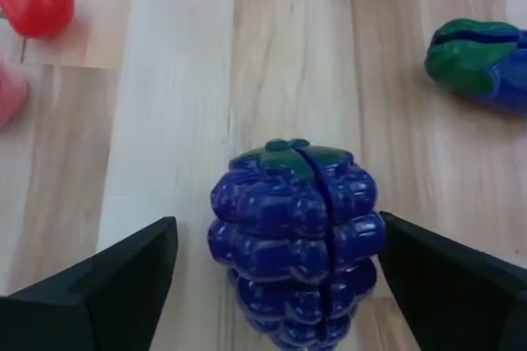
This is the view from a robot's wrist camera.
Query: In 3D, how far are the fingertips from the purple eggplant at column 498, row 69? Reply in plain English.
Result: 0.102 m in a straight line.
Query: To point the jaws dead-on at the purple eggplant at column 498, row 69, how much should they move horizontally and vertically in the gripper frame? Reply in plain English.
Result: It's 0.084 m to the right and 0.050 m up.
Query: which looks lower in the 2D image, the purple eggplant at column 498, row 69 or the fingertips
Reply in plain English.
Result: In the 2D image, the fingertips appear lower than the purple eggplant at column 498, row 69.
